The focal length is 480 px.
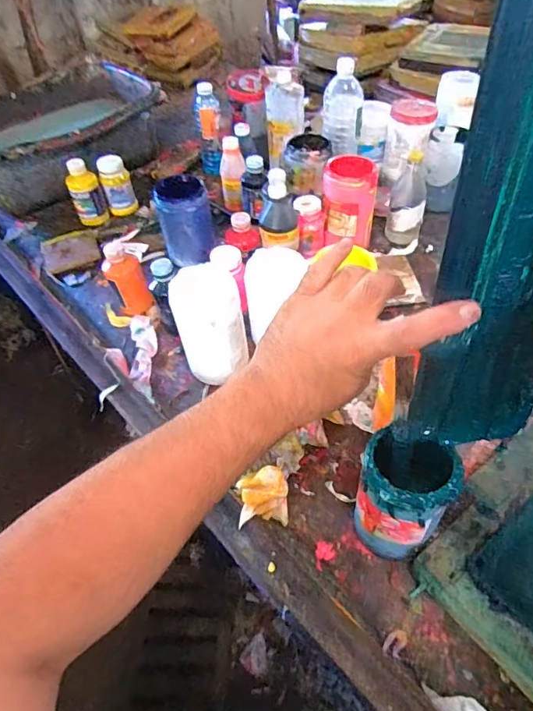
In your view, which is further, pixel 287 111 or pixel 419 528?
pixel 287 111

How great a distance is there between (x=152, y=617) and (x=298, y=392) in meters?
1.366

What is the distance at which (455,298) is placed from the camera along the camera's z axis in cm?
31.8

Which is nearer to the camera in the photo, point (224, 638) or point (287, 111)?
point (287, 111)

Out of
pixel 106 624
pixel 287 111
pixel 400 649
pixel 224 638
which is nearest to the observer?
pixel 106 624

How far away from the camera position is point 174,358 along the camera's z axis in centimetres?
80.0

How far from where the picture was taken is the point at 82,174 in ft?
3.399

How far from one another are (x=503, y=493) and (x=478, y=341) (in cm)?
31.2

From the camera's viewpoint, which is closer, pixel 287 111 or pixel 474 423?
pixel 474 423

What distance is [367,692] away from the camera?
1.601ft

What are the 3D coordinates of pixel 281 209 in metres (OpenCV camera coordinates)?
(0.028, -0.252, 0.847)

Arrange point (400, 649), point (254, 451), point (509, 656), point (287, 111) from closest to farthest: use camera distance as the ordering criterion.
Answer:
point (254, 451)
point (509, 656)
point (400, 649)
point (287, 111)

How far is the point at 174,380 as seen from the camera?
784 millimetres

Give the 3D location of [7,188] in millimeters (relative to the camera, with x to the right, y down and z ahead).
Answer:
(-555, -358, 1088)

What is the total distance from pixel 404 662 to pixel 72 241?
960 mm

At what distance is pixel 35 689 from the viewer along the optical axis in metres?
0.275

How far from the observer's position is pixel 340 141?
41.20 inches

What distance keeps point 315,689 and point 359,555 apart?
0.977m

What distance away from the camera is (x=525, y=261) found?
11.58 inches

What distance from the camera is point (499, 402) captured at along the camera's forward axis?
15.12 inches

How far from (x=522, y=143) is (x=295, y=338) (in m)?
0.193

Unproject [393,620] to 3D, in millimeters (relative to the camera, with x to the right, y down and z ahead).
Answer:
(145, 301, 532)

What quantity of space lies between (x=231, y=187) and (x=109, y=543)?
882mm
